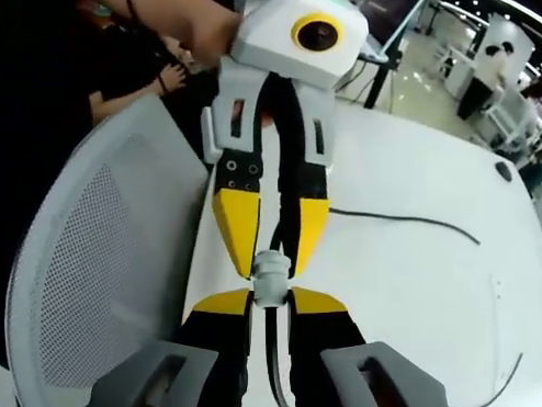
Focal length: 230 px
The real width of the gland is roughly 1.9 centimetres.
